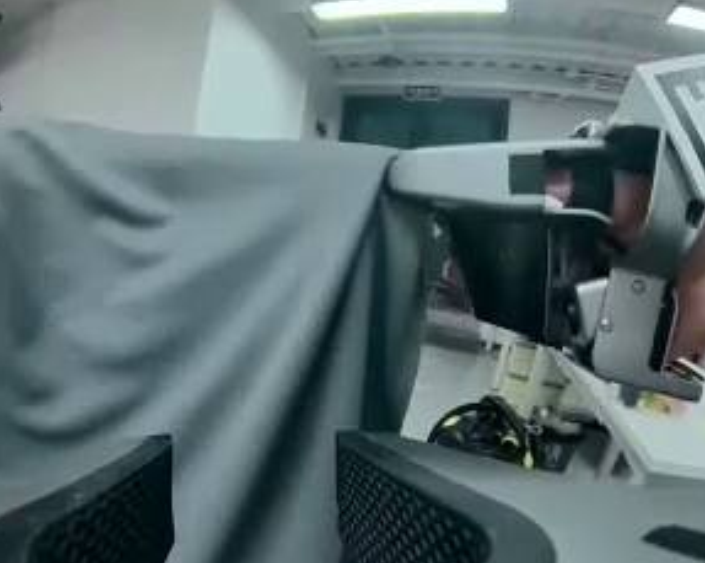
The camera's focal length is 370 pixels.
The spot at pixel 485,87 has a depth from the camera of 3.5 m.
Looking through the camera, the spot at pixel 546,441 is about 1.7 m away.
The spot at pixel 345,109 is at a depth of 4.3 m.
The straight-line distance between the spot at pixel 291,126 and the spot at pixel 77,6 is 2.2 m.
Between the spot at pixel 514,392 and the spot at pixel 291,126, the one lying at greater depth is the spot at pixel 291,126.
